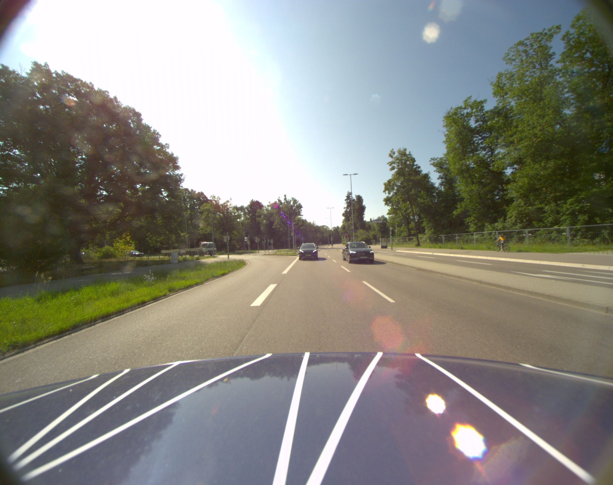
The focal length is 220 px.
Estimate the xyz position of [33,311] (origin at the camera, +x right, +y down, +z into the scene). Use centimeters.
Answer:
(-704, 169, 553)

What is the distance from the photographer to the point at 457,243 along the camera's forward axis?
33.9 m

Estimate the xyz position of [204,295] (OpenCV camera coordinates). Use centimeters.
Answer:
(-367, 181, 769)

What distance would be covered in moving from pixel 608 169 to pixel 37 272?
4387cm

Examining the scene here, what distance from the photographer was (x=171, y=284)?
9091 mm

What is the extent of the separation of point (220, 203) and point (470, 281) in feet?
182

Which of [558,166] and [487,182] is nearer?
[558,166]

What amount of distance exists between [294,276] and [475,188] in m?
32.0

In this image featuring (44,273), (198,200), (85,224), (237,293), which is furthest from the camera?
(198,200)

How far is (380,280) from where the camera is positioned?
9.15 metres

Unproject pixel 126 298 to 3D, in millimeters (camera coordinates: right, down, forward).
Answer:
(-5428, 1617, 6459)

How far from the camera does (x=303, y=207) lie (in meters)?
71.3

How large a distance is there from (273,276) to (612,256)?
2213 cm

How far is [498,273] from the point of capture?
10.4 metres

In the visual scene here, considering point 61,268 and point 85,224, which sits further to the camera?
point 85,224

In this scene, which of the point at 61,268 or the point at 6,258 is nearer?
the point at 6,258

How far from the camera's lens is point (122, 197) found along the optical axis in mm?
26141

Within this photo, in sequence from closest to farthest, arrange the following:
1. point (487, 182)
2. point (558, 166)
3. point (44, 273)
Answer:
1. point (44, 273)
2. point (558, 166)
3. point (487, 182)

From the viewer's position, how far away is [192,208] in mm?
67353

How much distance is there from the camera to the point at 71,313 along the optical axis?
5.58 metres

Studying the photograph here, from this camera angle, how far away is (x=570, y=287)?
6.56m

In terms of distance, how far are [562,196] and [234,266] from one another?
105 ft

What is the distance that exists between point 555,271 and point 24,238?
86.1ft
